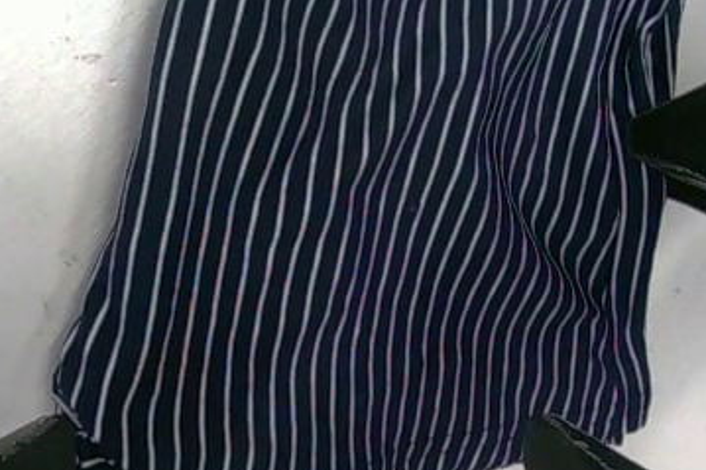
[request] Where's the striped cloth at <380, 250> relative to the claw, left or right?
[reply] From what I can see, right.
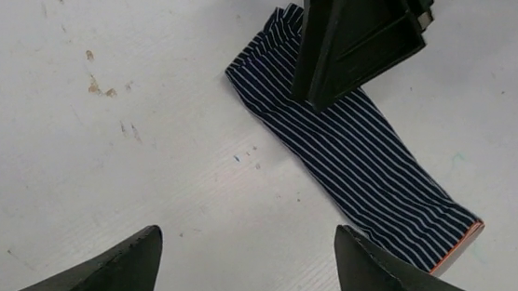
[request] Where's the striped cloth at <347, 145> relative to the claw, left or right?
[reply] From what I can see, right.
